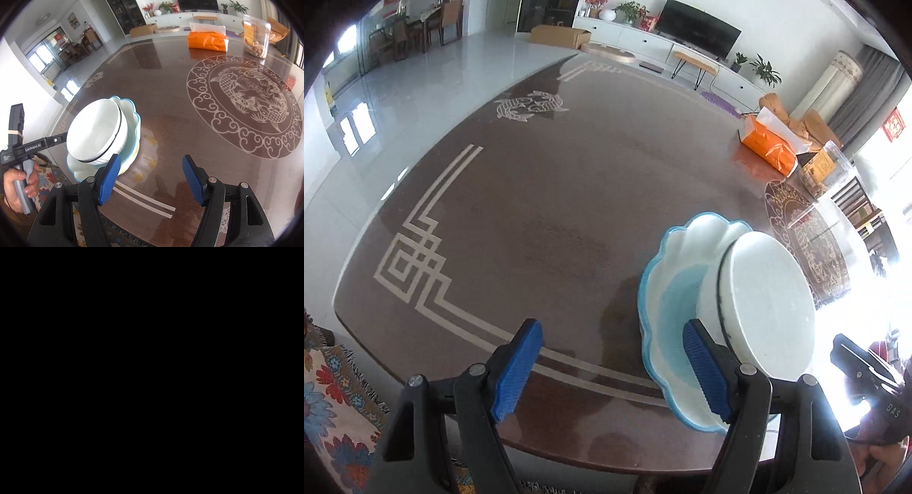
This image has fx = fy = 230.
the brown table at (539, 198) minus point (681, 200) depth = -2 inches
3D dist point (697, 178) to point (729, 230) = 5 inches
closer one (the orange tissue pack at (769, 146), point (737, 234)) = point (737, 234)
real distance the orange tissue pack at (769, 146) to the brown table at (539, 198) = 19 inches
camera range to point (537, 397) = 5 inches
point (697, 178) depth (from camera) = 11 inches
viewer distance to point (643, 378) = 6 inches
